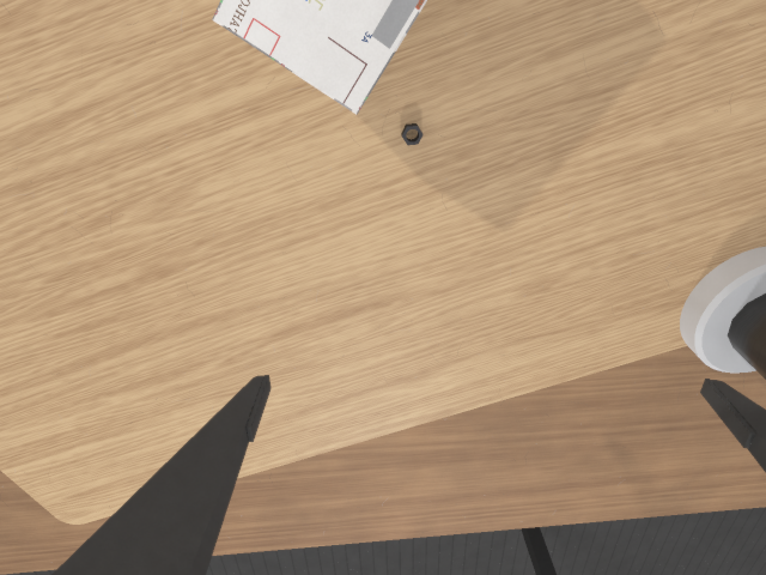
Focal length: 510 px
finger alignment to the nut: 10 mm to the left; 16 mm up.
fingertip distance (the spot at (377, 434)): 281 mm.
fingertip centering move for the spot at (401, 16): 19 mm to the left; 72 mm up.
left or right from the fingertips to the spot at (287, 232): Left.
